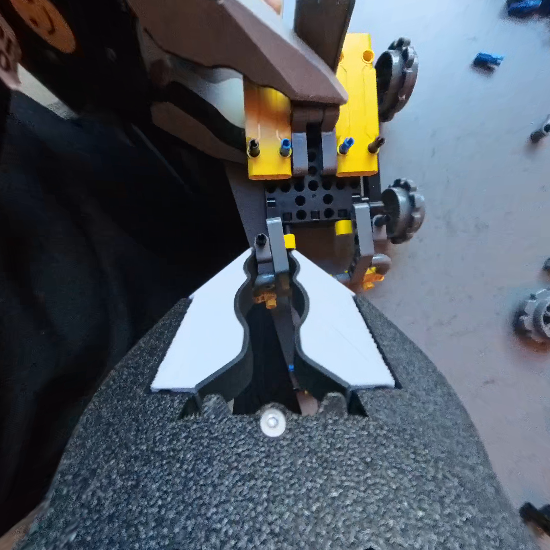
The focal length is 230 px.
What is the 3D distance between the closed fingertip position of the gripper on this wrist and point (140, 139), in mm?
220

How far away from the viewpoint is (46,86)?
0.166m

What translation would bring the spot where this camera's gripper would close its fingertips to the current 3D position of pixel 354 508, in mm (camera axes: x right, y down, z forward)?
(14, 55, -113)

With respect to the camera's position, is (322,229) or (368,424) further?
(322,229)

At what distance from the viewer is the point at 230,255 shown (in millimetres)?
254

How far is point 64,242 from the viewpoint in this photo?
139 mm

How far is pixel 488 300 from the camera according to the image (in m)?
0.164

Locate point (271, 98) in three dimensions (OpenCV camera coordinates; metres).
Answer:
(-0.002, -0.097, 0.126)

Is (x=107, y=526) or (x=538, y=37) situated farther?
(x=538, y=37)

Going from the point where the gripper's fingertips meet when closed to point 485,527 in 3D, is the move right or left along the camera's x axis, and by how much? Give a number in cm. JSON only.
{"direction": "right", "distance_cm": 3.6}

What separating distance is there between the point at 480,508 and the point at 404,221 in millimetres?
123

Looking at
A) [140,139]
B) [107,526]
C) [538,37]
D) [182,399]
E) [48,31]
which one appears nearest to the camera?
[107,526]

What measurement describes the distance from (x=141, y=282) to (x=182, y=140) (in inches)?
4.14

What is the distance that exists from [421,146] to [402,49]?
0.199 ft

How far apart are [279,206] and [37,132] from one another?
17.3cm

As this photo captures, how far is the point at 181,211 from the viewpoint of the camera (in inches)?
9.05

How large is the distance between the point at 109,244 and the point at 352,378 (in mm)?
173

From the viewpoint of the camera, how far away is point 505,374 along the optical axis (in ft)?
0.539

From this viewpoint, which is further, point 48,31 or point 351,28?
point 351,28

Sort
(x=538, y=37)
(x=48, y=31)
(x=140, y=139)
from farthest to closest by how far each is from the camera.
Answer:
(x=140, y=139)
(x=538, y=37)
(x=48, y=31)

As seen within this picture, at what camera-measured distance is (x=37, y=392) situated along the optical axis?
0.124m

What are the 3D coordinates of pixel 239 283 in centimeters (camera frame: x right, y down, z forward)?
(-1.6, 0.4, 10.4)

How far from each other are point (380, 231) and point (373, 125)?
0.059 m

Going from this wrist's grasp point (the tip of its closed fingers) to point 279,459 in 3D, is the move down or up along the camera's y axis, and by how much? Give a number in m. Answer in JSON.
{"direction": "down", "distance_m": 0.051}

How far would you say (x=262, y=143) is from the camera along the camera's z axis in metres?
0.128

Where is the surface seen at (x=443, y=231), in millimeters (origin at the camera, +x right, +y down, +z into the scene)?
(121, -31, 165)

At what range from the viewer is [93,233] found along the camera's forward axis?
15.3cm
